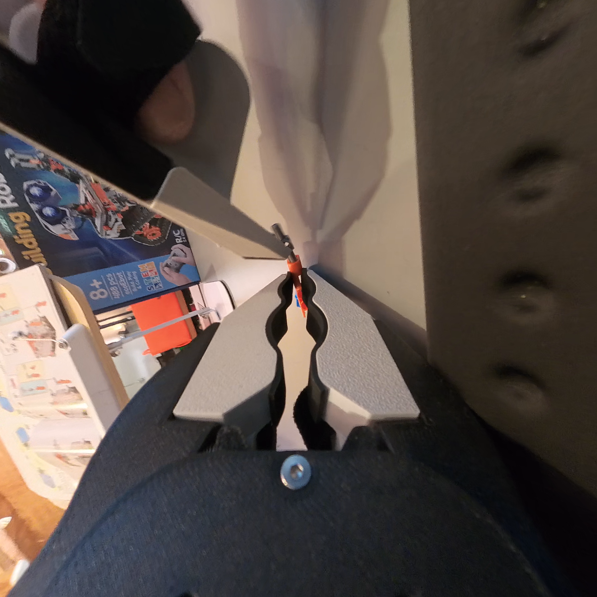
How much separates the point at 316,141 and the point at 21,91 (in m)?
0.093

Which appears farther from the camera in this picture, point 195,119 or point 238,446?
point 195,119

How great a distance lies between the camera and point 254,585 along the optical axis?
3.7 centimetres

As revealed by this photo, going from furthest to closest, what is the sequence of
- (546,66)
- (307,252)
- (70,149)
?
(307,252) > (70,149) > (546,66)

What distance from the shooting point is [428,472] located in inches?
1.94

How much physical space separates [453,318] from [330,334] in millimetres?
38

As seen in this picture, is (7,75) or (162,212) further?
(162,212)

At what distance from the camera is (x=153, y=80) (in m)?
0.065

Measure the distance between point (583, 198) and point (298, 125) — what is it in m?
0.113

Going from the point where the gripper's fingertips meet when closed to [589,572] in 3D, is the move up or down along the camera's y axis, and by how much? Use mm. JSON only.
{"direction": "down", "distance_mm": 76}

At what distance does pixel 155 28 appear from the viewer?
6.1 centimetres

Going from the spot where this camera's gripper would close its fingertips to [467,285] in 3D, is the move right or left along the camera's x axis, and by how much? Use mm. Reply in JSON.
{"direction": "right", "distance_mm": 39}

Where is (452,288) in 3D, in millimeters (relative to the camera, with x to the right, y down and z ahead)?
(38, -3, 62)

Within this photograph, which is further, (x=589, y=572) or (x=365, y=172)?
(x=365, y=172)

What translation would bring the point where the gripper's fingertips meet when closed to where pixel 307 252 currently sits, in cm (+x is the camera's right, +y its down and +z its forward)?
(0.5, -1.1, -0.6)

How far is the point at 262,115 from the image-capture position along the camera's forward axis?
0.140 m

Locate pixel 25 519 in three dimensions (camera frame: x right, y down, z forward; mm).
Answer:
(-3668, 2962, 3363)

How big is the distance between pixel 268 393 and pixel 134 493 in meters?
0.033

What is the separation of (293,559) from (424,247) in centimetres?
7.2

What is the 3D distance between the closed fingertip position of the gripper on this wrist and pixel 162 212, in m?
0.084

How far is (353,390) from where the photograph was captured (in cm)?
6.9

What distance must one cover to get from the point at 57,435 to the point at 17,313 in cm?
15.7

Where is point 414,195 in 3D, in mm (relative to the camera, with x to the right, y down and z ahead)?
(38, -34, 83)

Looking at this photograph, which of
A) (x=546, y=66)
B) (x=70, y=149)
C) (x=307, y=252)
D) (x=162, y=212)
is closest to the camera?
(x=546, y=66)

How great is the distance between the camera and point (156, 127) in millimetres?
73

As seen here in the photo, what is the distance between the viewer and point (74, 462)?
12.54 inches

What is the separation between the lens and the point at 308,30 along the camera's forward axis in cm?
9.7
